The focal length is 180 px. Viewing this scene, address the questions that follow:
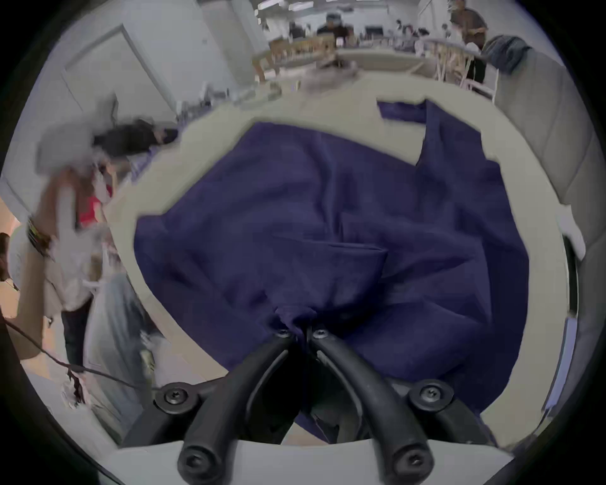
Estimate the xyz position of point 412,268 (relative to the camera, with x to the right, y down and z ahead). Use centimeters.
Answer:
(10.0, 2.3, 14.4)

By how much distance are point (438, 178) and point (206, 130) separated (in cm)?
74.4

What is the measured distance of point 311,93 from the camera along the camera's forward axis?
46.4 centimetres

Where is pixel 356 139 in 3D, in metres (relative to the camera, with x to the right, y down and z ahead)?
(0.094, -0.183, 0.274)

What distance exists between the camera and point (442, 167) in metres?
0.18

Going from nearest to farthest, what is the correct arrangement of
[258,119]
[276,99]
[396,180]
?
[396,180]
[258,119]
[276,99]

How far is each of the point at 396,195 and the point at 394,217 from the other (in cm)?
3.2

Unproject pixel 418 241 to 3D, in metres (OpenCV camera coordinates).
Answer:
(0.112, -0.002, 0.152)

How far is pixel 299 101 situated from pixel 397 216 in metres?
0.49

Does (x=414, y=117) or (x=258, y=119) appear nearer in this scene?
(x=414, y=117)

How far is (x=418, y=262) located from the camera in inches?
5.67

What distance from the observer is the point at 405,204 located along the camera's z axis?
0.17 m

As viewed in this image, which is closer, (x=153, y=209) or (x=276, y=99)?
(x=153, y=209)

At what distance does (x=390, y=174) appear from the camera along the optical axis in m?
0.20

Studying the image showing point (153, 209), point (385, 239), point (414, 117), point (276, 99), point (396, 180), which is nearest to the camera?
point (385, 239)

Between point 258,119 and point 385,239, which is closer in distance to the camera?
point 385,239

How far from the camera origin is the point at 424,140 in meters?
0.23

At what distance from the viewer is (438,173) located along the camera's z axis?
0.589ft

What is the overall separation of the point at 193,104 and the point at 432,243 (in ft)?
5.01

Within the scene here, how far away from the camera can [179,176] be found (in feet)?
1.29

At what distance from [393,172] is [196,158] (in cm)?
49.7

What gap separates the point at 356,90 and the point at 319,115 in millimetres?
224

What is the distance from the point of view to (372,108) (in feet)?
1.07
